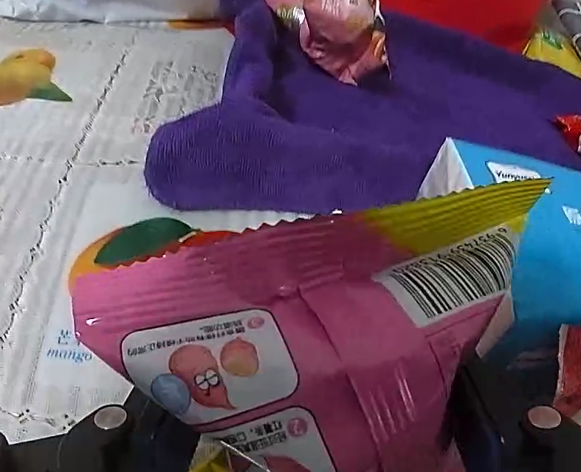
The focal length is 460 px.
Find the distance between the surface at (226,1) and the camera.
It's about 305 mm away.

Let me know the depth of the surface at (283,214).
It's 202 mm away.

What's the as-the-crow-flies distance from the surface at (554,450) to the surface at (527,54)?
Somewhere around 426 mm.

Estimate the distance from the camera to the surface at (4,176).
Roughly 179 mm.

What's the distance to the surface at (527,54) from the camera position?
That's 378 mm.

